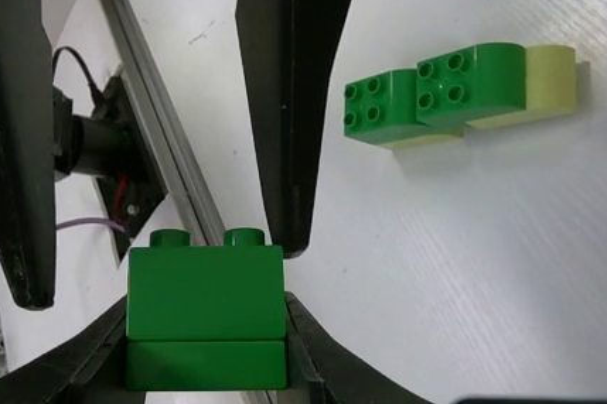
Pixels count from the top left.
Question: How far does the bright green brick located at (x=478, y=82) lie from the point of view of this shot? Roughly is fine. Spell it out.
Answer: two hundred sixty-three millimetres

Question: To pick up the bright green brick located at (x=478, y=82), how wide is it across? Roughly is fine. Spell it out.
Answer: thirty-four millimetres

